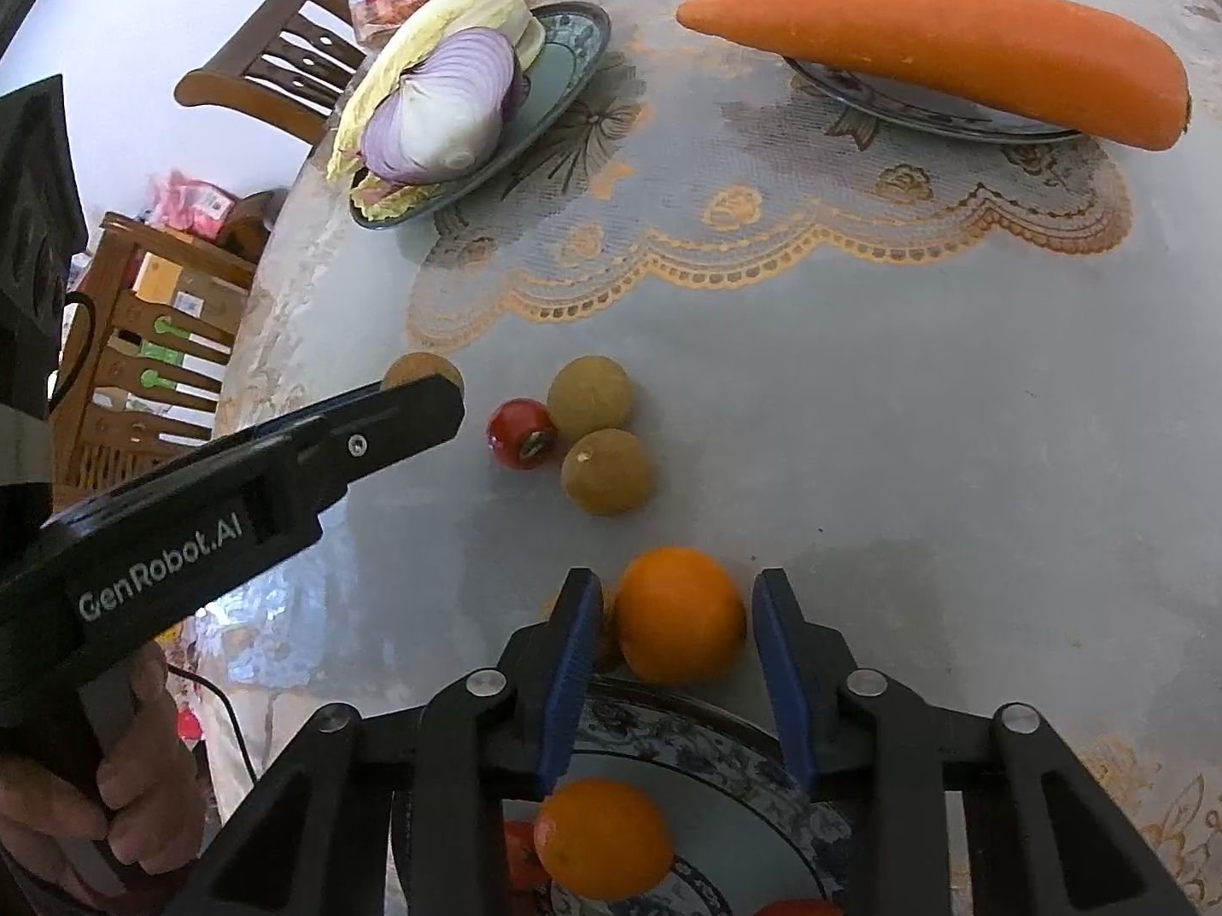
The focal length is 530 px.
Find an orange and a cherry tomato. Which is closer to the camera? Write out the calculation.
Orange: at (679, 614), depth ~ 11.0 cm
Cherry tomato: at (521, 432), depth ~ 15.1 cm
Comparison: 11.0 < 15.1
Answer: orange
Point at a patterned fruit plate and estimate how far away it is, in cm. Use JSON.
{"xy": [763, 763], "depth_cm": 10.8}
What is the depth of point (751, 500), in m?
0.142
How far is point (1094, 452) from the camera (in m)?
0.111
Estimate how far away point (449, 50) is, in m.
0.176
